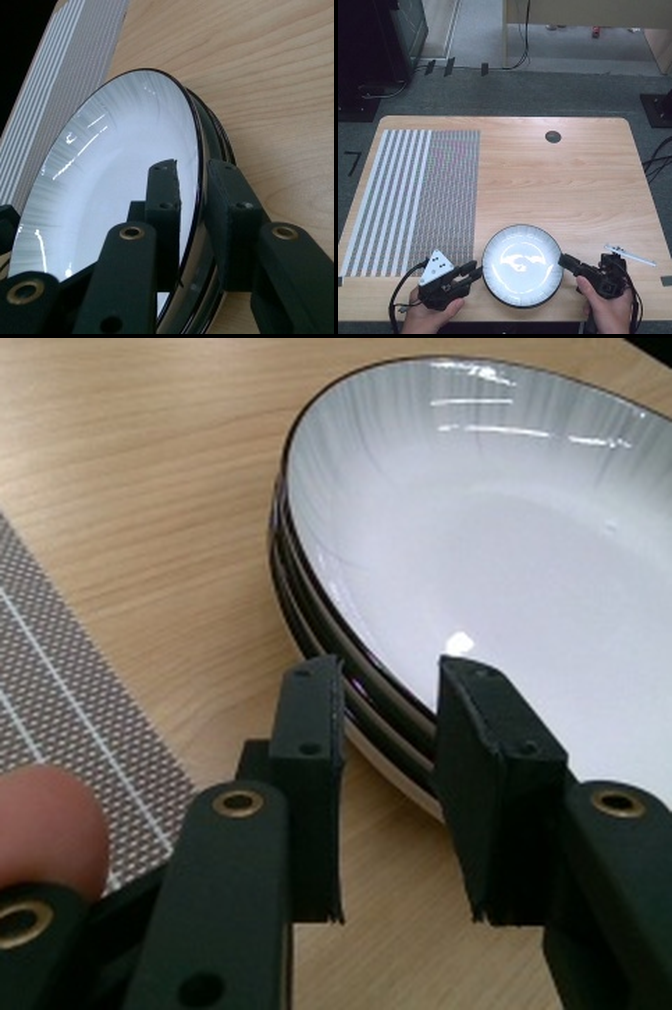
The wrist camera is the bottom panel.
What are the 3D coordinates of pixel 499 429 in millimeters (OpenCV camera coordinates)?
(57, -85, 211)

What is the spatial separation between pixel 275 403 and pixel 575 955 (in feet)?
0.814

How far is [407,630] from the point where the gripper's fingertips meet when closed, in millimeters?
50

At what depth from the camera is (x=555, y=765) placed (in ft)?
0.229

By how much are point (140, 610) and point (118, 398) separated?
112mm

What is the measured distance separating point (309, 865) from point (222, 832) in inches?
0.71

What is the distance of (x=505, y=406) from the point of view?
0.210m

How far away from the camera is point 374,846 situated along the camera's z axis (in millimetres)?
144

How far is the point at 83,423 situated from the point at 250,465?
0.061 metres

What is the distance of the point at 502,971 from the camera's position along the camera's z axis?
0.437ft

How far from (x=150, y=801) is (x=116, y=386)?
178mm

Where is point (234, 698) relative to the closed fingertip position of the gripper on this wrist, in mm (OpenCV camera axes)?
(-36, -1, 46)

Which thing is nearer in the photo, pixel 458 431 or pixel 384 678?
pixel 384 678

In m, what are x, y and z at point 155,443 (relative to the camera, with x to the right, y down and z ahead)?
(-0.065, -0.084, 0.220)

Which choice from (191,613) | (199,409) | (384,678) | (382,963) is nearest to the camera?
(384,678)

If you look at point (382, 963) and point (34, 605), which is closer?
point (382, 963)

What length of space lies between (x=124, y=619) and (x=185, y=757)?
1.81 inches

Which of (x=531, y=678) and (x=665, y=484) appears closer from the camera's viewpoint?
(x=531, y=678)

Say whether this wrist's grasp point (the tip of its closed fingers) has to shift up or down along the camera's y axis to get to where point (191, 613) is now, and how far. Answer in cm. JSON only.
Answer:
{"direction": "up", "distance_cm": 2.5}

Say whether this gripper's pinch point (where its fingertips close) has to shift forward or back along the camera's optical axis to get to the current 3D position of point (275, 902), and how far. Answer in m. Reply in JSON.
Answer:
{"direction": "back", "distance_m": 0.061}

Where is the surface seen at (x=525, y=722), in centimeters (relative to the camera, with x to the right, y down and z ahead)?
(2.4, 0.6, 7.8)

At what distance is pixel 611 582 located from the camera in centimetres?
19.6

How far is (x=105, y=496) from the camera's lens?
7.69 inches

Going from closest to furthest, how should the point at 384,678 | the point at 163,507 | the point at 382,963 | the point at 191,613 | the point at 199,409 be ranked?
the point at 384,678, the point at 382,963, the point at 191,613, the point at 163,507, the point at 199,409

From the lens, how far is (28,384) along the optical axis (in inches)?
8.74

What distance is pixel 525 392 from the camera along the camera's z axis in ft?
0.691

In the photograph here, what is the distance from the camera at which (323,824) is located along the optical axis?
74 mm
